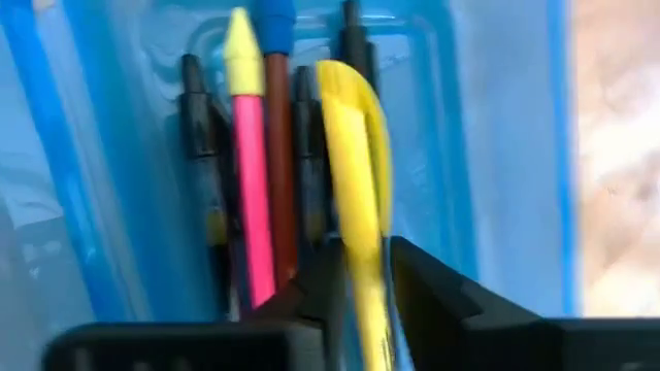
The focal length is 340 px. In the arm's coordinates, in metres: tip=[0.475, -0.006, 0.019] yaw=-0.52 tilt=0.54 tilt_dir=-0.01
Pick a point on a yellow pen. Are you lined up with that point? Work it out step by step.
Yellow pen: at (357, 186)
Where the gripper would land: (363, 247)
Error right in the image ~ -0.010 m
Error up in the image ~ 0.021 m
Image right, in the arm's axes = (cos(yaw), sin(yaw)) = (cos(-0.52), sin(-0.52)) = (0.868, -0.497)
Image up, in the arm's axes = (-sin(yaw), cos(yaw)) = (0.497, 0.868)
Move = error right * image right + error up * image up = -0.010 * (0.868, -0.497) + 0.021 * (0.497, 0.868) = (0.002, 0.023) m
Target = tip + move = (0.475, -0.006) + (0.002, 0.023) = (0.477, 0.017) m
Length of the move = sqrt(0.002**2 + 0.023**2) = 0.023 m
Lined up (within 0.02 m)? 0.023 >= 0.02, so no
